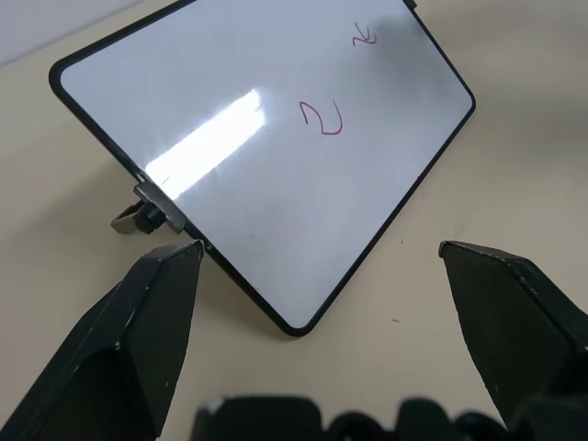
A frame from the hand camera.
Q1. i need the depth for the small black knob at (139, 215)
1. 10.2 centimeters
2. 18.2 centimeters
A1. 2. 18.2 centimeters

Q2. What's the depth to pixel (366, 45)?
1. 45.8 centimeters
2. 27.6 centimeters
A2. 2. 27.6 centimeters

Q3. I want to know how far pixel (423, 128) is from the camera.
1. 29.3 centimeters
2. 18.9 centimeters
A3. 1. 29.3 centimeters

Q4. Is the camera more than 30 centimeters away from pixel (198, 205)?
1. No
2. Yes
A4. 1. No

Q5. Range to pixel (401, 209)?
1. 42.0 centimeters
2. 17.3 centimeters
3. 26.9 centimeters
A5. 3. 26.9 centimeters

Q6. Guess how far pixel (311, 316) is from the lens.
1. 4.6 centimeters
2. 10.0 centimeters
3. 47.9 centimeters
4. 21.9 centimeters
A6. 4. 21.9 centimeters

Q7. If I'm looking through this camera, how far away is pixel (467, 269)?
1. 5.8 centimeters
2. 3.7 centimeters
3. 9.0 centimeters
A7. 3. 9.0 centimeters

